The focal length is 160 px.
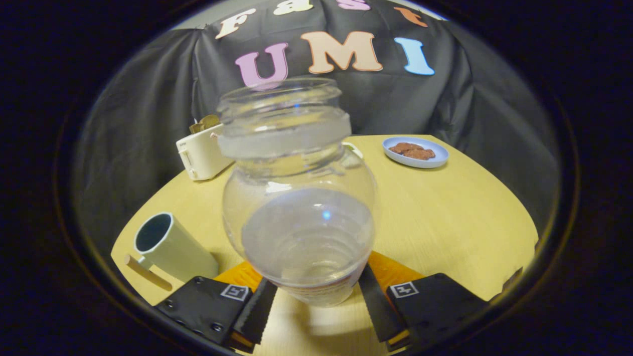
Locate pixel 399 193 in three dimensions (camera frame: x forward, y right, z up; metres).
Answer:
(0.276, 0.153, -0.031)

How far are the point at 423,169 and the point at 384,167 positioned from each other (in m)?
0.102

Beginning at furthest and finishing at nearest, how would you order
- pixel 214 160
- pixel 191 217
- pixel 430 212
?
1. pixel 214 160
2. pixel 191 217
3. pixel 430 212

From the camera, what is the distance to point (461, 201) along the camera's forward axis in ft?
0.727

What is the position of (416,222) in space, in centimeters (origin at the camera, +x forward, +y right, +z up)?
(20.9, 15.3, -7.6)

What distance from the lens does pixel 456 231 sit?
170 millimetres

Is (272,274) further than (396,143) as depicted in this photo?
No

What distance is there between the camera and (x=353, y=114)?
0.694m

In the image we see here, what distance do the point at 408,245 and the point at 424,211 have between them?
83 mm

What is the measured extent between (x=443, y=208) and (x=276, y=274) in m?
0.289

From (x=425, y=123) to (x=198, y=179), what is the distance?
94.8 centimetres

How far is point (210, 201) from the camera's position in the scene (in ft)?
1.052

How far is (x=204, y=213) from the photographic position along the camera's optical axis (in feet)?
0.928

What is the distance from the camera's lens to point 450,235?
16.8 cm

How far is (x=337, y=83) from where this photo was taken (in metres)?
0.626

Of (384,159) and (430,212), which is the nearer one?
(430,212)

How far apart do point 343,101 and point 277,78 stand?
1.145ft

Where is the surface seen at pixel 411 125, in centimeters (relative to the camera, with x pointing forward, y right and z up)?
(65.0, 44.6, 29.1)

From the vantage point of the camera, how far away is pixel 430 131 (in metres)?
0.629

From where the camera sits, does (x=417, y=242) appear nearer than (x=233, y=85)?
Yes

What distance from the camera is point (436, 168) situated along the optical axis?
0.336 metres

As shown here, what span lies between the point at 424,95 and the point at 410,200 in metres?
0.668

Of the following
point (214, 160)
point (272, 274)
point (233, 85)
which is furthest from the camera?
point (233, 85)
